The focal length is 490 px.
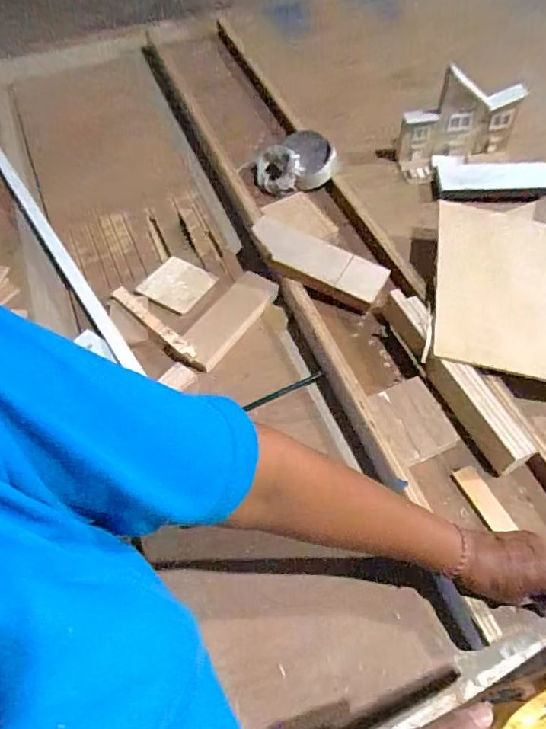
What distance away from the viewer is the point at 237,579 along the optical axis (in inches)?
17.79

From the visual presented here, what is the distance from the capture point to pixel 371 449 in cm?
51.2

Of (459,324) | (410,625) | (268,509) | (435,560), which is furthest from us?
(459,324)

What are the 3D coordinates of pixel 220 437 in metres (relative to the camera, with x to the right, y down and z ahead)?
(-0.030, 0.044, 0.287)

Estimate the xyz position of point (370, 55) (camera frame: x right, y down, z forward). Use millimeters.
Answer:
(195, -594, 1001)

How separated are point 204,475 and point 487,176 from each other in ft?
2.33

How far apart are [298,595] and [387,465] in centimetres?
16.1

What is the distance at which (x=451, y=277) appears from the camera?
598 millimetres

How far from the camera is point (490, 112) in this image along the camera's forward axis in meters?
0.77

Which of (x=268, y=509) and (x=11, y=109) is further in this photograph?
(x=11, y=109)

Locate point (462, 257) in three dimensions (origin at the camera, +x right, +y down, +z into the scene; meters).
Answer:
(0.245, -0.135, 0.622)

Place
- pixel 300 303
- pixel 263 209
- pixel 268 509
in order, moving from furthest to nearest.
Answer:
pixel 263 209
pixel 300 303
pixel 268 509

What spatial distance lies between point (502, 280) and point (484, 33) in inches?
36.79

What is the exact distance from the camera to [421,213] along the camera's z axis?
77.0 cm

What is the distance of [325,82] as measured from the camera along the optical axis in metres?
1.08

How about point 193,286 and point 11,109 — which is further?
point 11,109

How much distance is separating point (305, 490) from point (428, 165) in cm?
66.7

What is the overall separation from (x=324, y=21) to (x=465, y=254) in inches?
27.11

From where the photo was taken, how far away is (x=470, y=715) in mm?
259

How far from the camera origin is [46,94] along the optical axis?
1.00 metres

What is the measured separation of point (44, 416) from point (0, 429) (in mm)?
16

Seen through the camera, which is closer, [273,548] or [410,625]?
[410,625]

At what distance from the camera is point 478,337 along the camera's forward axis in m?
0.55
